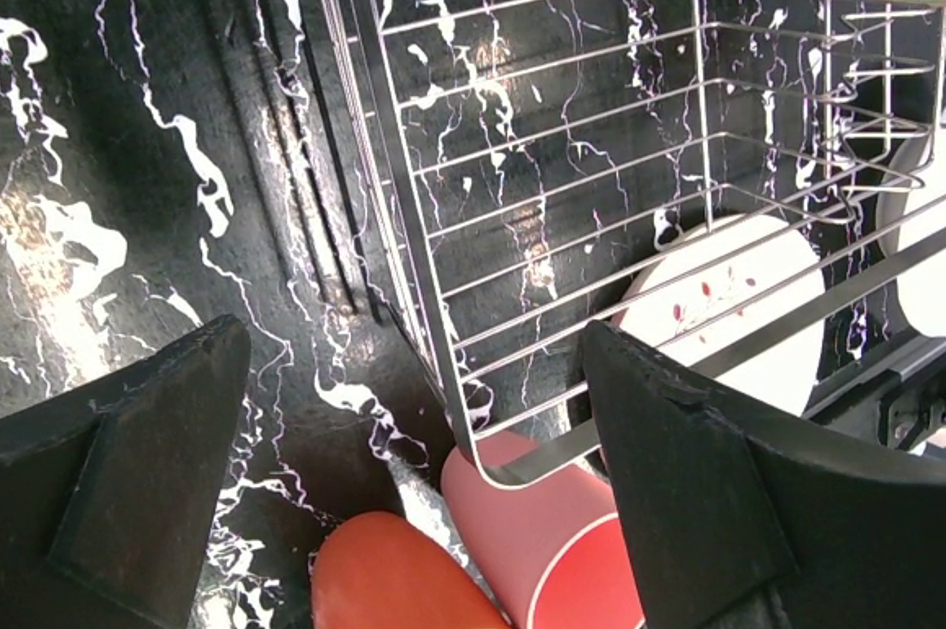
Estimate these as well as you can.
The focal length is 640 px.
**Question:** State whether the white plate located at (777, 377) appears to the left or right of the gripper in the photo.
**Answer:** Right.

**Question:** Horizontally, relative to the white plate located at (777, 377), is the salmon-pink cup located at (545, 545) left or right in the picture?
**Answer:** Left.

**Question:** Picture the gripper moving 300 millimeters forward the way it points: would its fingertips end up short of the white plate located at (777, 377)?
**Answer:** No.

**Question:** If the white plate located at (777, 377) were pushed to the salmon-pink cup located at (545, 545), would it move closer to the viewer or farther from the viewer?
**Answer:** Closer.

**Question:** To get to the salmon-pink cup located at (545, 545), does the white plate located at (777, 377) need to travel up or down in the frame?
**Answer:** Down.

